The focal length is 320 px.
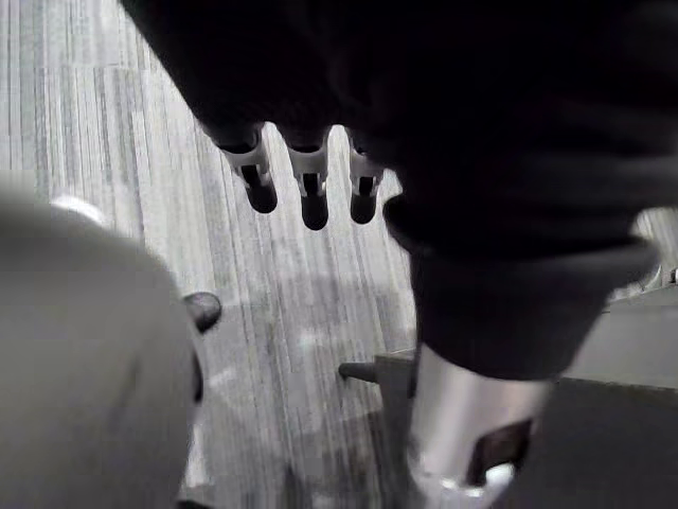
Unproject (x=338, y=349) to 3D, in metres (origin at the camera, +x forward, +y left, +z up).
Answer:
(0.606, 0.017, -0.157)

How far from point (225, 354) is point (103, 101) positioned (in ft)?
1.529

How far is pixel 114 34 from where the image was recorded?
1.815 feet

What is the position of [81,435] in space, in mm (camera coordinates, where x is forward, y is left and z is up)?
(122, 101, -64)

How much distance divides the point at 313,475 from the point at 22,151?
0.687 m

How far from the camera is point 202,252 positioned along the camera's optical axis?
545 mm

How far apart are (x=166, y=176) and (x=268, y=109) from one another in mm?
553

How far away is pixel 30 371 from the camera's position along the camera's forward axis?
0.374 feet

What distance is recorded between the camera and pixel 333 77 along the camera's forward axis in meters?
0.064

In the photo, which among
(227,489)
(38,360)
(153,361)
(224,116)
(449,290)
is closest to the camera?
(449,290)

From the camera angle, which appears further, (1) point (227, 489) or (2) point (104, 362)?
(1) point (227, 489)

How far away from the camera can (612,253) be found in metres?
0.059

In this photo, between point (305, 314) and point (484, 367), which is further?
point (305, 314)

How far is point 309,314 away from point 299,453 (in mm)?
234

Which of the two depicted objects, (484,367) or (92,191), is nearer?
(484,367)

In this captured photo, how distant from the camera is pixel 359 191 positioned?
0.183 m

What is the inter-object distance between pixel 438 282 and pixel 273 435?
56.5 cm

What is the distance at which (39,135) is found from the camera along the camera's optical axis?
49.2 centimetres

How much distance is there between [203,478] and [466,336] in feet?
1.880

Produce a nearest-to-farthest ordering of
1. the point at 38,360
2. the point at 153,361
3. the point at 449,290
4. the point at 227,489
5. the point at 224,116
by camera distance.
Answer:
1. the point at 449,290
2. the point at 224,116
3. the point at 38,360
4. the point at 153,361
5. the point at 227,489

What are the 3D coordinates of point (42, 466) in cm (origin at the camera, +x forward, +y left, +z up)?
(10.8, 10.3, -6.7)

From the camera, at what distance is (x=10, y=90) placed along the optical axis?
1.607 ft

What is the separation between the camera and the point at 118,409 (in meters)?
0.137
